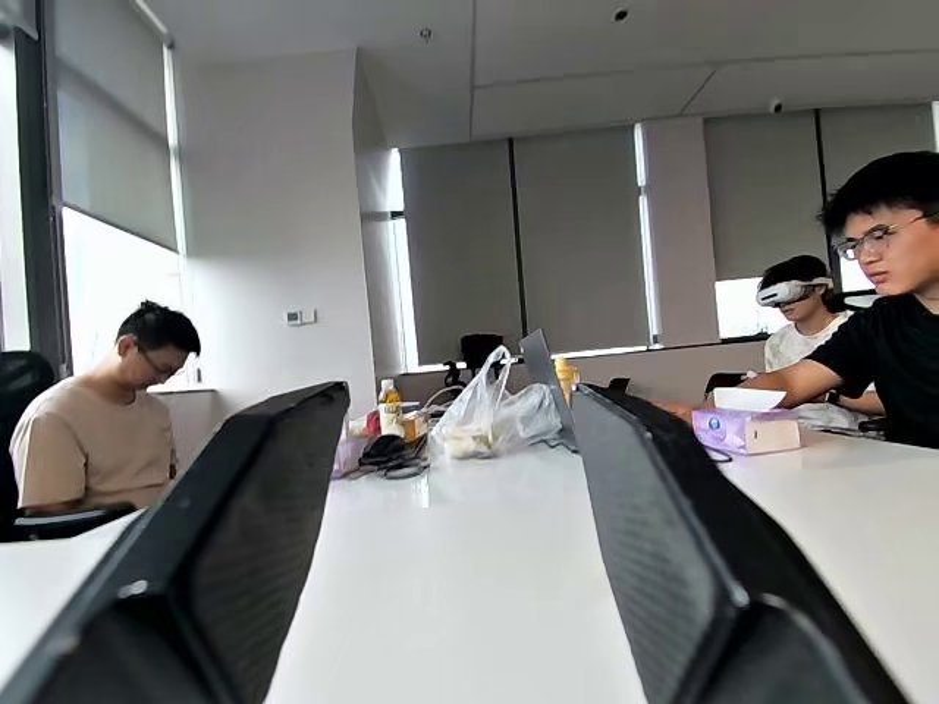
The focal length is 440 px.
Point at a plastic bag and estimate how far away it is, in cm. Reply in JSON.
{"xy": [490, 421], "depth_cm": 89.3}
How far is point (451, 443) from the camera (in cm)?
92.1
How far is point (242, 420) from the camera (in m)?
0.073
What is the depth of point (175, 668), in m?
0.051
